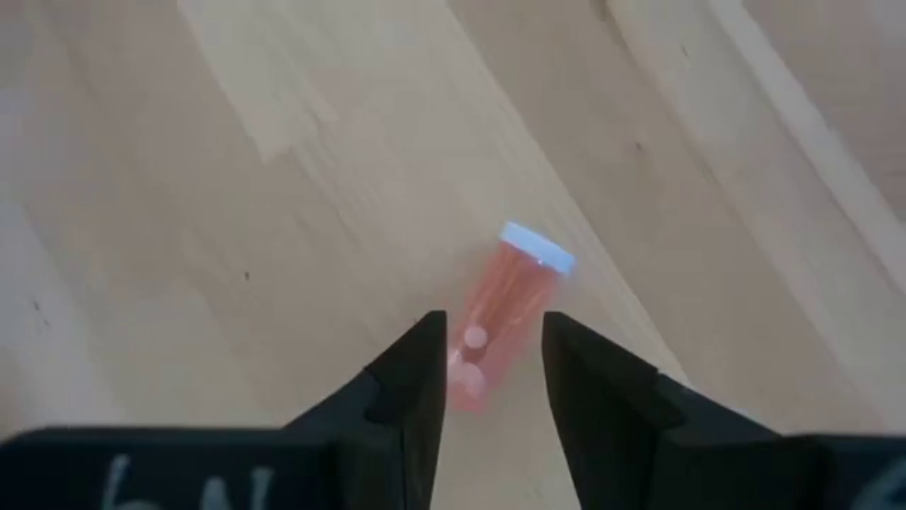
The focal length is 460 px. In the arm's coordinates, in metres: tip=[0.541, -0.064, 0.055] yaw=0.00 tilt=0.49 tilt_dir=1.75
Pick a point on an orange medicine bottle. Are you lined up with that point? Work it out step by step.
Orange medicine bottle: pixel (507, 298)
Spot straight below the gripper: (497, 321)
Gap right in the image ~ 0.004 m
Gap up in the image ~ 0.009 m
Image right, in the arm's axes = (cos(yaw), sin(yaw)) = (cos(0.00), sin(0.00)) = (1.000, 0.000)
Image up, in the arm's axes = (-sin(yaw), cos(yaw)) = (0.000, 1.000)
Move = gap right * image right + gap up * image up = 0.004 * (1.000, 0.000) + 0.009 * (0.000, 1.000) = (0.004, 0.009) m
New position = tip + move = (0.541, -0.064) + (0.004, 0.009) = (0.545, -0.055) m
Length of the move = sqrt(0.004**2 + 0.009**2) = 0.010 m
Lined up (within 0.02 m)? 0.010 < 0.02, so yes
